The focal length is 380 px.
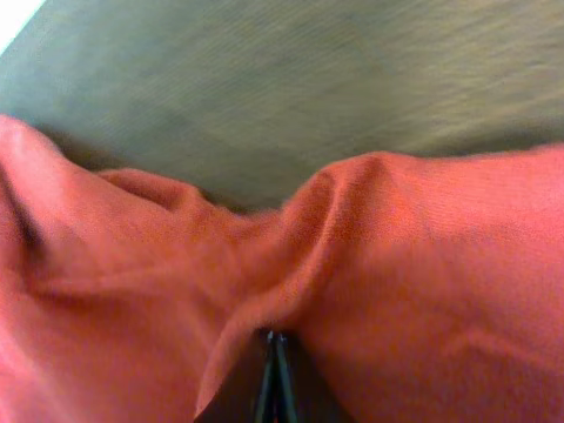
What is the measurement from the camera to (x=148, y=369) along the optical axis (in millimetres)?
134

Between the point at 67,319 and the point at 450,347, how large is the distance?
145 mm

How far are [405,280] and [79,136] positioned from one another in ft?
0.51

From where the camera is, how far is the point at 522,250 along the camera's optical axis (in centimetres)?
7.4

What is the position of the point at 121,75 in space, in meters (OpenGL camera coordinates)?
(-0.066, 0.056, -0.154)

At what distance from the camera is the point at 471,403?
0.259 ft

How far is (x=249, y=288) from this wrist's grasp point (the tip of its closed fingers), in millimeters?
20

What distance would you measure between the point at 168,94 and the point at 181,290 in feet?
0.23

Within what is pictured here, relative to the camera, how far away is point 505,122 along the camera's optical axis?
7.5cm

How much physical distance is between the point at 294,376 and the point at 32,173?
0.16 m

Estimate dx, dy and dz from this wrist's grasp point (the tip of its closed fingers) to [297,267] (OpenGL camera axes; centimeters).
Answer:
(0.6, 2.0, -0.7)

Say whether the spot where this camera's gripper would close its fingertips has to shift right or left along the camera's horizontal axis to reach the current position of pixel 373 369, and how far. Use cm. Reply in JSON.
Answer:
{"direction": "right", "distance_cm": 2.3}

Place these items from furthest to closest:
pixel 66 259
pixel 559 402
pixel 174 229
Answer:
pixel 66 259, pixel 174 229, pixel 559 402

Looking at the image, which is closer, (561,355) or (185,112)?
(561,355)

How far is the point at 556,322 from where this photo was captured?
0.234ft

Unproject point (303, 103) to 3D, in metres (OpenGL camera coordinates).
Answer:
(0.006, 0.029, -0.102)

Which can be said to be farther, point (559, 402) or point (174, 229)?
point (174, 229)

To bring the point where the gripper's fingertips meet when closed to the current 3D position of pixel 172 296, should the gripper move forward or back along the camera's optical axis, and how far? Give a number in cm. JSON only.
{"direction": "forward", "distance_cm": 3.2}

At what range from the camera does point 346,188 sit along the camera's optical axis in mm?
91

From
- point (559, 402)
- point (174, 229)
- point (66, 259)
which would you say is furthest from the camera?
point (66, 259)

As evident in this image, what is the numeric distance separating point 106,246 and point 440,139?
0.399 feet

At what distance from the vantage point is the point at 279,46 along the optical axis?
0.11 m

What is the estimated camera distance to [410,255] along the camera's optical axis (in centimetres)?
8.6

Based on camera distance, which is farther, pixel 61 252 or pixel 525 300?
pixel 61 252

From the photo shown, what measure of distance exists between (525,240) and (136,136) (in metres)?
0.13

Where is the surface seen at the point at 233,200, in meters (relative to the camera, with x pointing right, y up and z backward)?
(-0.015, 0.003, -0.115)

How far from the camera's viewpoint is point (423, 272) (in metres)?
0.08
